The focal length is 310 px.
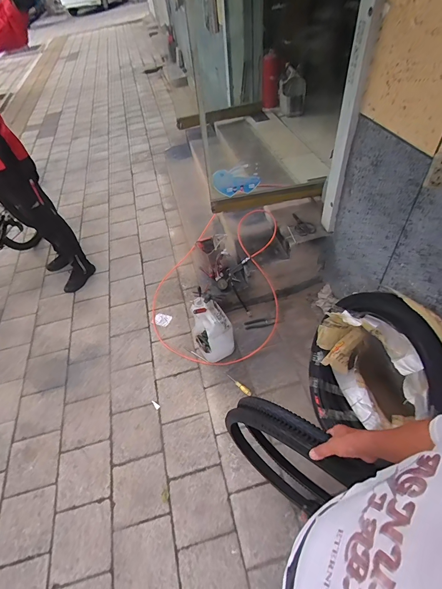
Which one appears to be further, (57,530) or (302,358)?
(302,358)

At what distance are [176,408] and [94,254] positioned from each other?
1412 mm

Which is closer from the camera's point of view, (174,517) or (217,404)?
(174,517)

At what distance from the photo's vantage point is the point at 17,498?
1.40 meters

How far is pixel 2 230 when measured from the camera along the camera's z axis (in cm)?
214.7

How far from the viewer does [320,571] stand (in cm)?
32.0

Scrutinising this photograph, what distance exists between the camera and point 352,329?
139.5 cm

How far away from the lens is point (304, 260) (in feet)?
5.90

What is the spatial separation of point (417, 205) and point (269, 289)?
888 mm

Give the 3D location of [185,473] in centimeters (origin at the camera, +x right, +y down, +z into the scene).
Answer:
(-15.9, 80.9, 139.5)

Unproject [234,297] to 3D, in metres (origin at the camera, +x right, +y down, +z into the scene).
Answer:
(0.084, 0.016, 1.861)

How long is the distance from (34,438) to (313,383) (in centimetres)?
141.8

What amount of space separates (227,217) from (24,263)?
1.70 m

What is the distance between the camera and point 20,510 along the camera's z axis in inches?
53.75

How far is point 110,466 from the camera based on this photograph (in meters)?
1.46

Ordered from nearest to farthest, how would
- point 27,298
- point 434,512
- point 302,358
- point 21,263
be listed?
1. point 434,512
2. point 302,358
3. point 27,298
4. point 21,263

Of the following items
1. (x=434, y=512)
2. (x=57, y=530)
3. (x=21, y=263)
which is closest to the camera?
(x=434, y=512)

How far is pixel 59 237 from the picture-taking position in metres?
1.96

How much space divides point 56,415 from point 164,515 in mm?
765

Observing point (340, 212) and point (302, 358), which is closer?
point (340, 212)

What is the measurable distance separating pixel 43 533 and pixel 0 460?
0.44m

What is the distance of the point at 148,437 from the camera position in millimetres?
1511

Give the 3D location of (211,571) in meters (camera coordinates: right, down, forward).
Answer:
(-0.036, 1.033, 1.152)
